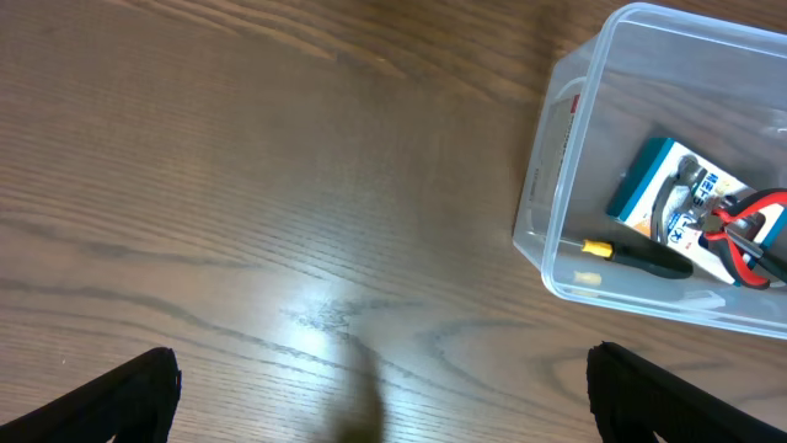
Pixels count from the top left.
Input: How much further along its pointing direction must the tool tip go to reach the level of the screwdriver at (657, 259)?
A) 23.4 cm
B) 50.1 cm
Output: A)
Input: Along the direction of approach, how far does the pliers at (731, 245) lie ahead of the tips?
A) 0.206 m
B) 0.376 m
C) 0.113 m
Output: A)
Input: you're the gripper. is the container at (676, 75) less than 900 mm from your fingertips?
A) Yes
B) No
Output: A)
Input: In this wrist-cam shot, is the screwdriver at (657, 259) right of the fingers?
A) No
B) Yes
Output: B)
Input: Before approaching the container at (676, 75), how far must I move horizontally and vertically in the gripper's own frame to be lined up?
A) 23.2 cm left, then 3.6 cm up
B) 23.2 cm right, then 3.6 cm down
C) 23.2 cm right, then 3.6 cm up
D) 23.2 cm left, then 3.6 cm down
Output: C)
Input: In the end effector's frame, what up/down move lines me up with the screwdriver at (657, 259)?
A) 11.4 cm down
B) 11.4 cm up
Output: A)
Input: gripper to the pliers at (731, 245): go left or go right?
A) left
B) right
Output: B)
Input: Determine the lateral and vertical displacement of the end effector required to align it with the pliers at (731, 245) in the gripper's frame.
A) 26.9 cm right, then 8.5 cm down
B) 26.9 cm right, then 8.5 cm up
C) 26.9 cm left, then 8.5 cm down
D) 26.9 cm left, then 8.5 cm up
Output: A)
